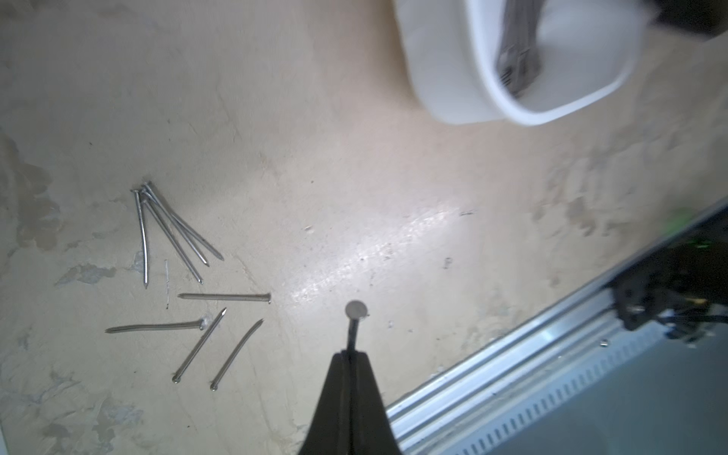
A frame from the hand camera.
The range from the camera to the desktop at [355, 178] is 21.0cm.
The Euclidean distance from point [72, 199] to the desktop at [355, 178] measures 20.2cm.
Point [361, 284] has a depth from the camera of 23.2cm.
